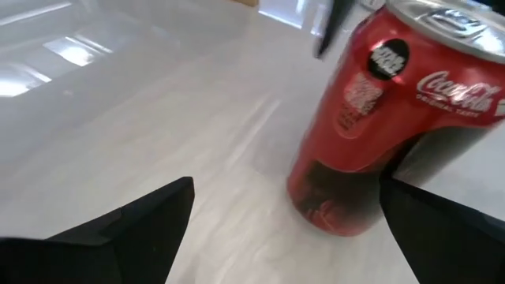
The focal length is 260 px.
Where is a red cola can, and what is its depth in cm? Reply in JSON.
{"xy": [416, 86], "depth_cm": 8.2}
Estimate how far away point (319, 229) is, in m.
0.167
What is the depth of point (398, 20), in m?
0.084
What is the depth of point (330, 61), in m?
0.311
